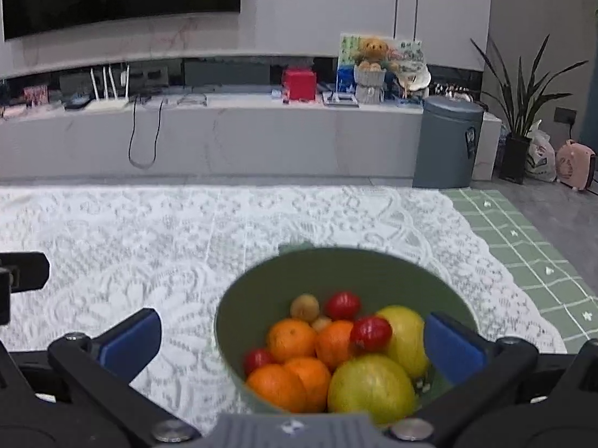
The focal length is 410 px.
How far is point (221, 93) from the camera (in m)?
1.82
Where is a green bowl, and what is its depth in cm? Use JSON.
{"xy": [265, 291], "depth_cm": 35.4}
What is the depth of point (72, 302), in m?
0.41
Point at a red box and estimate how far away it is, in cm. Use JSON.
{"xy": [301, 82], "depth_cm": 171.6}
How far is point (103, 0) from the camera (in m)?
1.51
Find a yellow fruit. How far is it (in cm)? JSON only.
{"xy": [407, 342], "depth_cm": 30.1}
